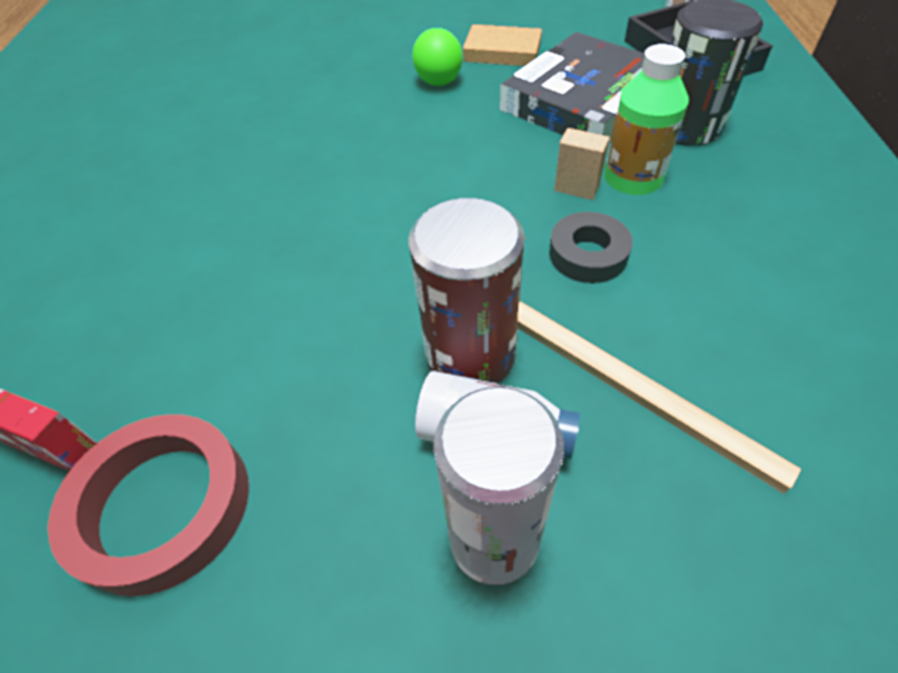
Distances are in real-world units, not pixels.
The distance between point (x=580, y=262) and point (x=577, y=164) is 10.9 cm.
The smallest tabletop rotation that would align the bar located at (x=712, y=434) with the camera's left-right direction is 42°.
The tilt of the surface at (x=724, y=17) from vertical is 90°.
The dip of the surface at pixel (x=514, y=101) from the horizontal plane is 90°.
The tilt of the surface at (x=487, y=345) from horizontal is 90°.
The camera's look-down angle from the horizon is 52°.
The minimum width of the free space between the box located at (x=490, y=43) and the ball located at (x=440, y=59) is 2.8 cm.
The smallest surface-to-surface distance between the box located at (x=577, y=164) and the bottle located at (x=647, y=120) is 0.9 cm.
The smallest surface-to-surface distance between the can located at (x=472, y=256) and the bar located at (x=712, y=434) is 1.0 cm.
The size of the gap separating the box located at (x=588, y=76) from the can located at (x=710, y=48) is 1.4 cm.
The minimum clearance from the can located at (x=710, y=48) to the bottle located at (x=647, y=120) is 4.1 cm.
